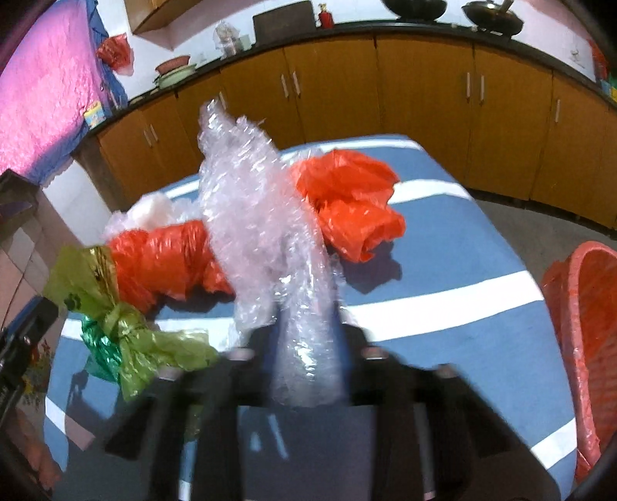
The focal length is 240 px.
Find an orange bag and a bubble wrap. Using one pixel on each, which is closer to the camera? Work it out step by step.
Orange bag: pixel (348, 187), depth ≈ 13.3 cm
Bubble wrap: pixel (266, 242), depth ≈ 11.2 cm
Comparison: 11.2 < 13.3
Closer to the camera: bubble wrap
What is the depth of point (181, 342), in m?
0.096
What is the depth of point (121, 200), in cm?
104.2
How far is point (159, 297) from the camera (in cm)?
19.5
